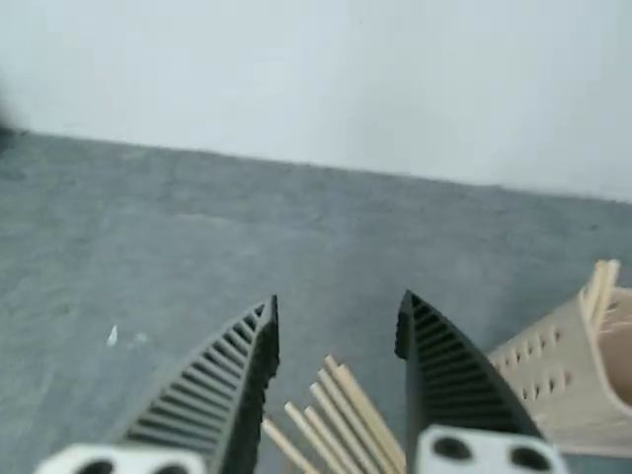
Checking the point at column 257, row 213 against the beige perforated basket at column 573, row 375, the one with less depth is the beige perforated basket at column 573, row 375.
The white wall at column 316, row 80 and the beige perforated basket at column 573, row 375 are 12 inches apart.
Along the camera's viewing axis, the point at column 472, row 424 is 3 inches out.
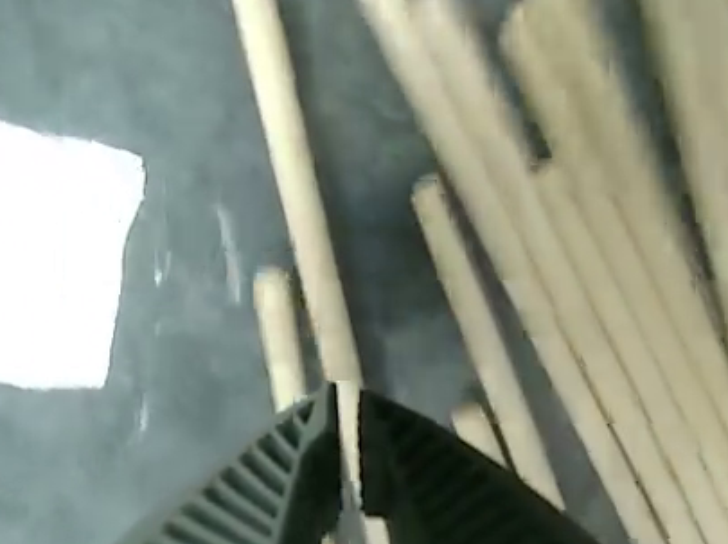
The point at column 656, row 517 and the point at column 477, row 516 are 3 inches apart.
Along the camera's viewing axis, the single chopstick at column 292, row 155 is 5 inches out.
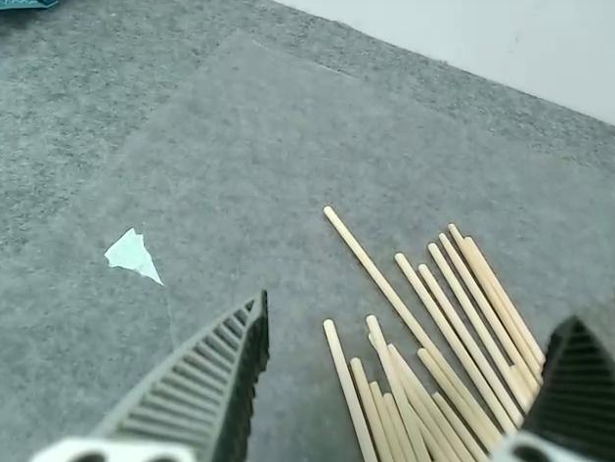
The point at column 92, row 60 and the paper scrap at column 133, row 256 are 7 inches apart.
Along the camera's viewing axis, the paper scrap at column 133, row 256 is 9 inches out.
